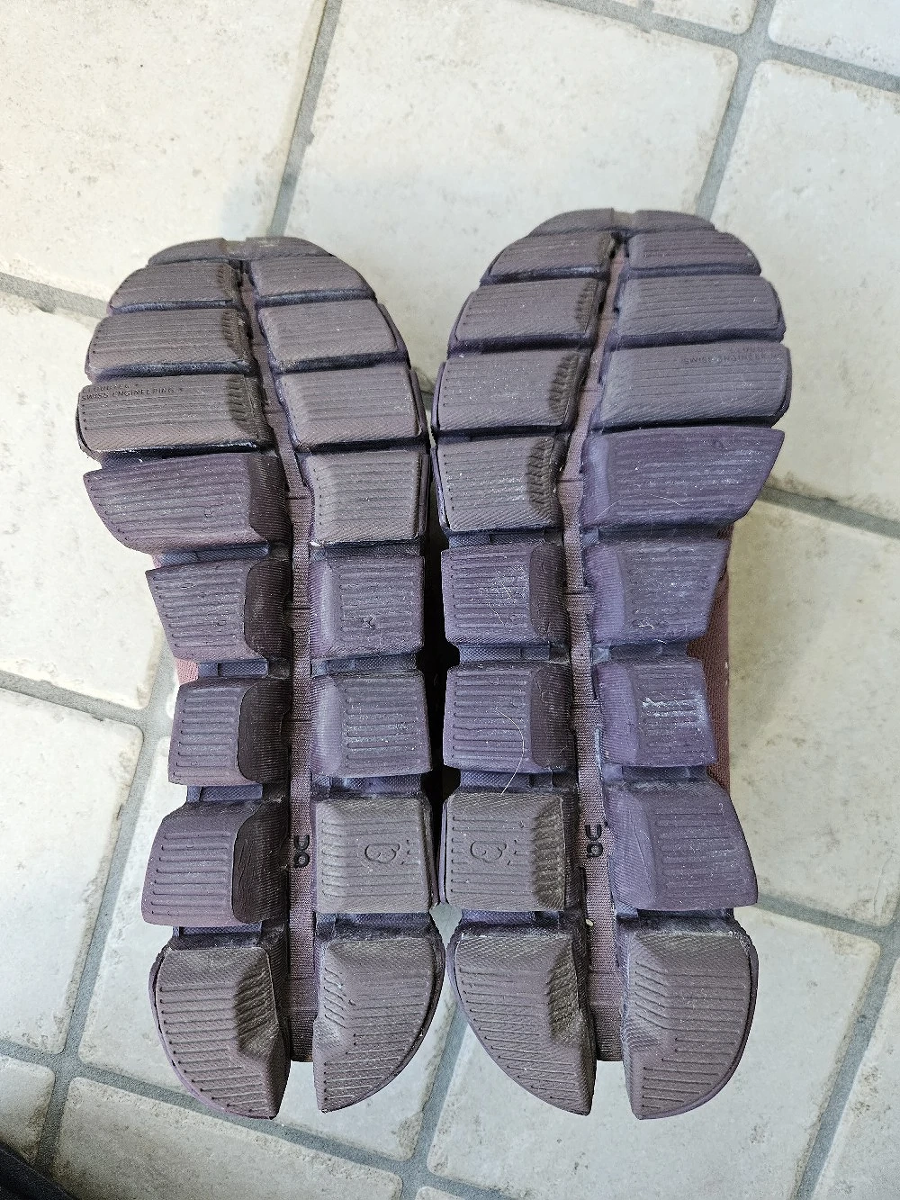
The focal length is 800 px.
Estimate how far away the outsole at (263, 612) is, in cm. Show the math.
Edges: (224, 240), (339, 1108)
True size ≈ 28.5 cm
Size in pixels = √((339 - 224)² + (1108 - 240)²) = 876 px
Distance from the camera = focal length · true size / size in pixels = 800 · 28.5 / 876 = 26.0 cm
